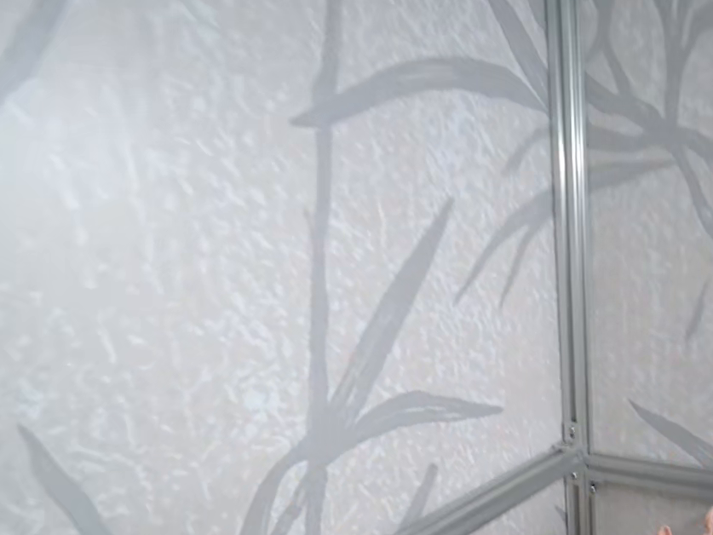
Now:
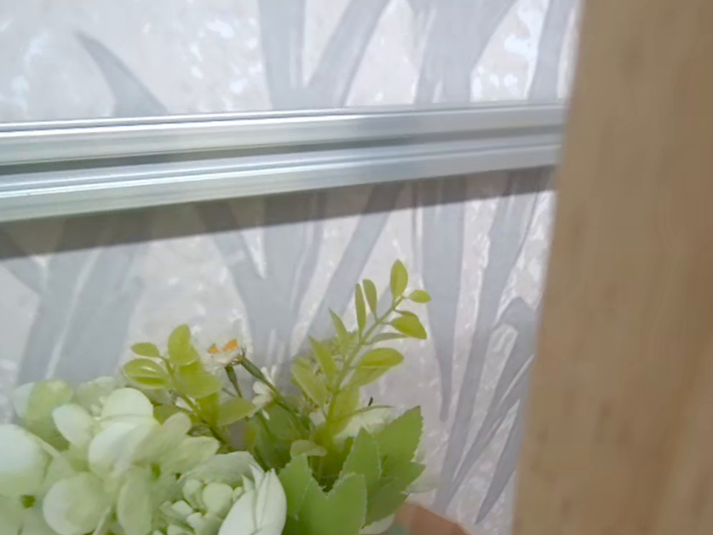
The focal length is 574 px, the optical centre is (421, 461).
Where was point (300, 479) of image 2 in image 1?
out of view
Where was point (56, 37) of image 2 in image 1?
out of view
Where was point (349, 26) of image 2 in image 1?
out of view
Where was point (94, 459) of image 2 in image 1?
out of view
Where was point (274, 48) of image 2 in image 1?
out of view
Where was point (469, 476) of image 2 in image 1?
out of view
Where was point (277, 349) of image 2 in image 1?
out of view
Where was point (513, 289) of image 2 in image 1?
out of view
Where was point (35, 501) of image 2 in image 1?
out of view
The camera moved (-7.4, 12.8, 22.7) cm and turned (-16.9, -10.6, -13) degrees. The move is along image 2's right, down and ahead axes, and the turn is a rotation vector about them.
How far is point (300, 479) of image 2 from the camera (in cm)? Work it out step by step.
In image 1: out of view, so can't triangulate
Depth by eye ≈ 19.8 cm
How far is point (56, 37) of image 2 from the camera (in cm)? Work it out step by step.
In image 1: out of view, so can't triangulate
Depth by eye ≈ 23.4 cm
